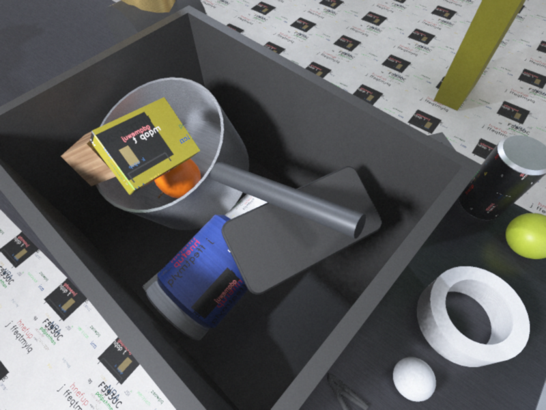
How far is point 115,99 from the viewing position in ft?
1.41

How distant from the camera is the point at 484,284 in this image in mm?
421

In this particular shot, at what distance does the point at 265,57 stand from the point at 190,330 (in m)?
0.30

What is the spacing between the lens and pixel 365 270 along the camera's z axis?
47.6 centimetres

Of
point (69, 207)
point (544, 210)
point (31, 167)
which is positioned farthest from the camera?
point (544, 210)

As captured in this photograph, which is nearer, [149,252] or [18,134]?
[18,134]

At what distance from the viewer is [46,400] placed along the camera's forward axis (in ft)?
3.41

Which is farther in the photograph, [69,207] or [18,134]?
[69,207]

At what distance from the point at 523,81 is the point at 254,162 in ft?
6.12

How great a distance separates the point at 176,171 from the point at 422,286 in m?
0.36

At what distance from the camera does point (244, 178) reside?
33.5 centimetres

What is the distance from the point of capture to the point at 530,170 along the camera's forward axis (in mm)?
416

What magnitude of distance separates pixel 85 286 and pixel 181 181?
0.19 m

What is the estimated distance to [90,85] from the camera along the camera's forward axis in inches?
15.60

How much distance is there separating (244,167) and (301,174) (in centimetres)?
10.3

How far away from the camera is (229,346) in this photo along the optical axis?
428 mm

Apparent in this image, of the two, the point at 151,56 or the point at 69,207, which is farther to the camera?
the point at 69,207

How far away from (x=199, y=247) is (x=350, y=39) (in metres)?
2.00

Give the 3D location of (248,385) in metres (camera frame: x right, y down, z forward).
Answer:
(-0.030, 0.214, 0.405)

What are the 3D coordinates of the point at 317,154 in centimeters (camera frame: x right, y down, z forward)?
(5.7, -6.6, 44.1)

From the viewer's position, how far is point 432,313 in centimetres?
40.1

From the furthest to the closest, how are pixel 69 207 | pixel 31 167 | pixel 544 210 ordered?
1. pixel 544 210
2. pixel 69 207
3. pixel 31 167

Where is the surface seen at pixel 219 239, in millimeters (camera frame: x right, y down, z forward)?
(-52, 34, 331)
